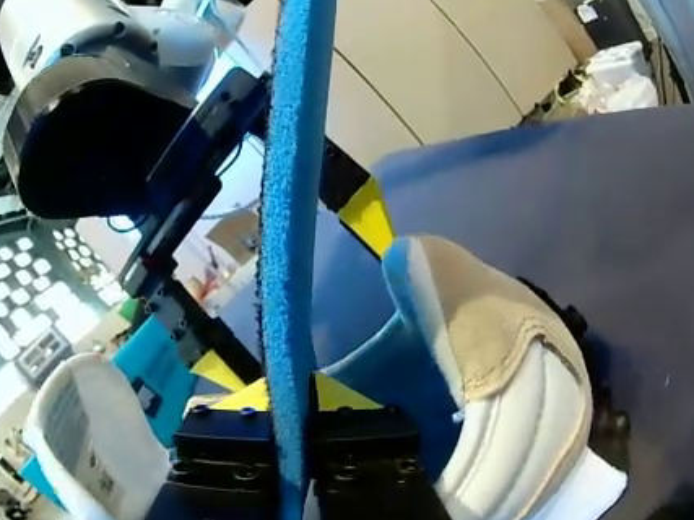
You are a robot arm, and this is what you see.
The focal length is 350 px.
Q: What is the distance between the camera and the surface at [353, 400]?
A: The distance from the camera to the surface at [353, 400] is 9.4 cm.
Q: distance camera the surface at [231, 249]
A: In camera coordinates, the surface at [231, 249] has a depth of 182.5 cm.
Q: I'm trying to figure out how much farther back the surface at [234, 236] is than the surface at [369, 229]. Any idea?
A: The surface at [234, 236] is farther from the camera than the surface at [369, 229] by 167.6 cm.
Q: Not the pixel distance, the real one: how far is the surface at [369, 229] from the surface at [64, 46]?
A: Straight-line distance, the surface at [369, 229] to the surface at [64, 46]: 19.0 cm.
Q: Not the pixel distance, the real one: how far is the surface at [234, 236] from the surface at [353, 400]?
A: The direct distance between the surface at [234, 236] and the surface at [353, 400] works out to 182.8 cm.
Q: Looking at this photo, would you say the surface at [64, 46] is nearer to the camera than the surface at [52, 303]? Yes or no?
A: yes
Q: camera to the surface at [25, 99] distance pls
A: Measured from the camera, the surface at [25, 99] is 7.0 cm away.
